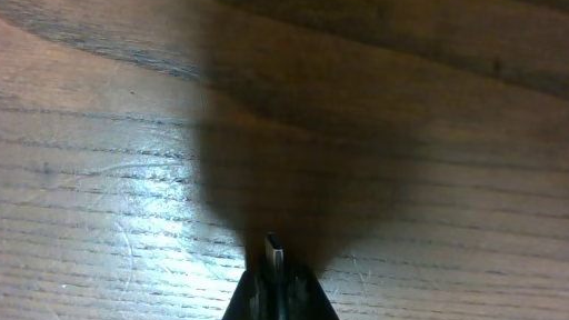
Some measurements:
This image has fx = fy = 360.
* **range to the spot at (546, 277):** 96 mm
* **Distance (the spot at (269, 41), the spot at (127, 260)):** 67 mm
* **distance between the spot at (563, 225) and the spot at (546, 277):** 16 mm
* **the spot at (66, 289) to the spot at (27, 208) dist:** 26 mm
